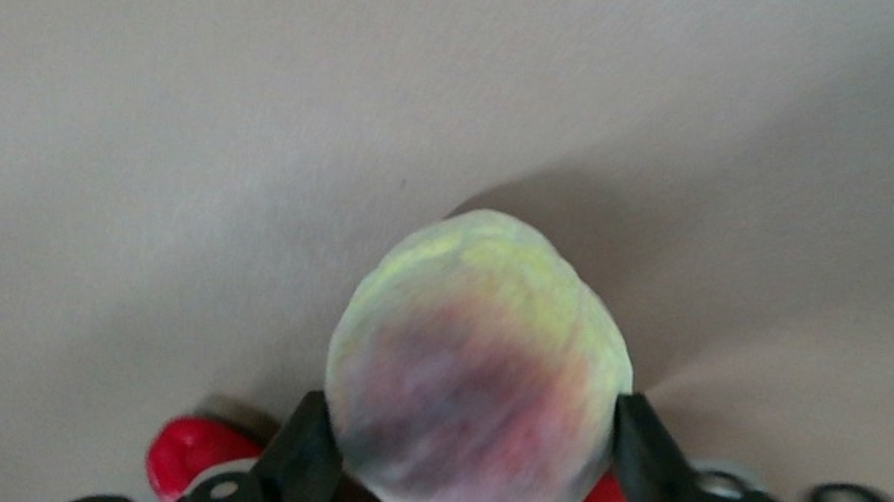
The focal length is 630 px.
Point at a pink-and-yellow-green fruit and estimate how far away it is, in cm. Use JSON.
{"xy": [478, 368], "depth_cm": 13.1}
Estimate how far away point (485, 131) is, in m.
0.18
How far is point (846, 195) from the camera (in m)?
0.17
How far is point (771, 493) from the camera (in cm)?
19.3
